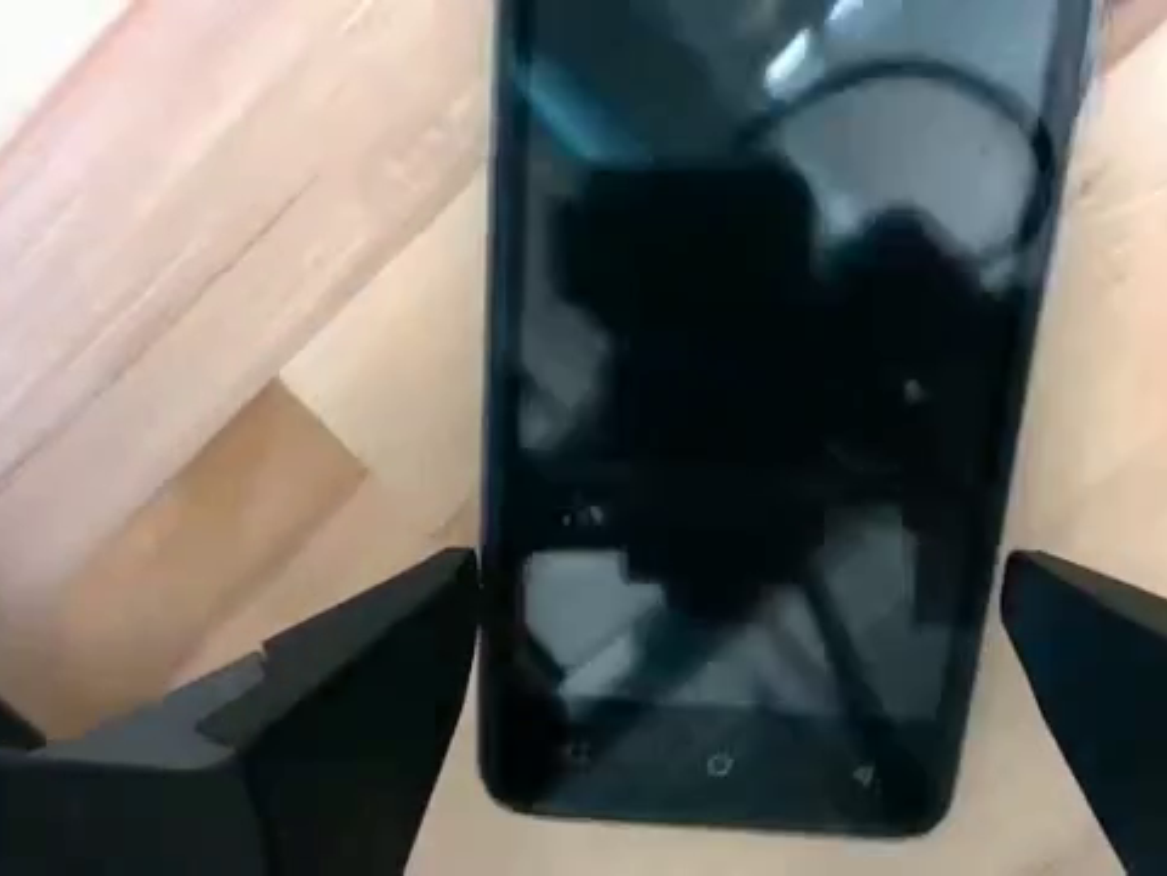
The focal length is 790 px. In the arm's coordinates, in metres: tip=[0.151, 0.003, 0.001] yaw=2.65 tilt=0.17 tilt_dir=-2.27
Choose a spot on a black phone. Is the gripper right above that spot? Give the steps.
Black phone: pixel (767, 390)
Spot straight below the gripper: (748, 582)
Offset right in the picture ≈ 0.001 m
Offset up in the picture ≈ 0.027 m
Picture right, in the arm's axes = (cos(yaw), sin(yaw)) = (cos(2.65), sin(2.65)) = (-0.882, 0.472)
Picture up, in the arm's axes = (-sin(yaw), cos(yaw)) = (-0.472, -0.882)
Move = offset right * picture right + offset up * picture up = 0.001 * (-0.882, 0.472) + 0.027 * (-0.472, -0.882) = (-0.014, -0.023) m
Target = tip + move = (0.151, 0.003) + (-0.014, -0.023) = (0.137, -0.020) m
Distance to move = sqrt((-0.014)^2 + (-0.023)^2) = 0.027 m
Lined up (within 0.02 m)? 0.027 >= 0.02, so no
